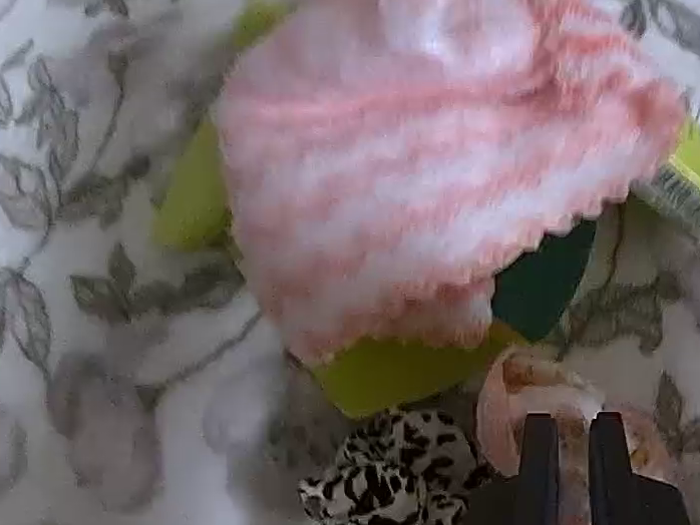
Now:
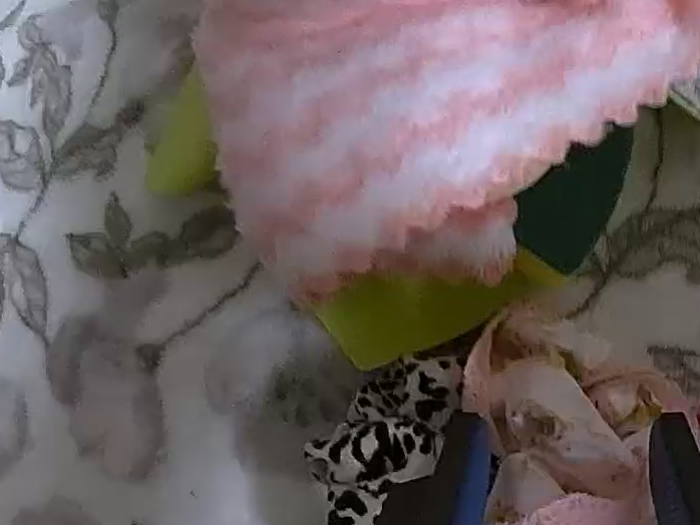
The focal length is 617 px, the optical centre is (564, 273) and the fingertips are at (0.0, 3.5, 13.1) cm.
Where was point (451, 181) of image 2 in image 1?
[443, 261]
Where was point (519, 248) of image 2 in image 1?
[495, 319]
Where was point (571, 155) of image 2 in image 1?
[543, 243]
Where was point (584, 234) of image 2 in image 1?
[551, 308]
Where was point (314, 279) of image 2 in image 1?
[318, 338]
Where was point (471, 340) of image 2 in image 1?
[449, 395]
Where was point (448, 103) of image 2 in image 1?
[442, 193]
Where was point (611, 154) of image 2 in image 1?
[577, 239]
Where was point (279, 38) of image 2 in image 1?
[292, 122]
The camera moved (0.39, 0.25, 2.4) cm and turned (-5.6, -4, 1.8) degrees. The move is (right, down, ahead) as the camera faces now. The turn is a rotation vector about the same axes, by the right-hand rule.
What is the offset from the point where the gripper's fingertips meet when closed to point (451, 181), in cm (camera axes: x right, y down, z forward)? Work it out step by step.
In image 1: (443, 261)
Lens distortion: small
Without the rotation = (443, 261) rotated by (5.6, 4, -1.8) degrees = (485, 204)
Parallax in x = 485 - 451 = 34 px
Pixels from centre = 485 - 564 = -79 px
Depth = (focal length × move right - pixels from centre × move ahead) / parallax = (617 × 0.39 - (-79) × 2.4) / 34 = (240.63 - (-189.6)) / 34 = 430.23 / 34 = 12.7 cm
Right of the camera = (x - centre x) × depth / focal length = (451 - 564) × 12.7 / 617 = -2.3 cm
Down from the camera = (y - centre y) × depth / focal length = (181 - 273) × 12.7 / 617 = -1.9 cm
Offset = (right, down, depth) - fingertips = (-2.3, -1.9, 12.7) - (0.0, 3.5, 13.1) = (-2.3, -5.4, -0.4) cm
Between the fingers? no
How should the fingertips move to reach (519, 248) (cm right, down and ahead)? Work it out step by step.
In image 1: (495, 319)
Lens distortion: small
Without the rotation = (495, 319) rotated by (5.6, 4, -1.8) degrees = (539, 260)
Parallax in x = 539 - 519 = 20 px
Pixels from centre = 539 - 564 = -25 px
Depth = (focal length × move right - pixels from centre × move ahead) / parallax = (617 × 0.39 - (-25) × 2.4) / 20 = (240.63 - (-60)) / 20 = 300.63 / 20 = 15.0 cm
Right of the camera = (x - centre x) × depth / focal length = (519 - 564) × 15.0 / 617 = -1.1 cm
Down from the camera = (y - centre y) × depth / focal length = (248 - 273) × 15.0 / 617 = -0.6 cm
Offset = (right, down, depth) - fingertips = (-1.1, -0.6, 15.0) - (0.0, 3.5, 13.1) = (-1.1, -4.1, 1.9) cm
Between the fingers? no
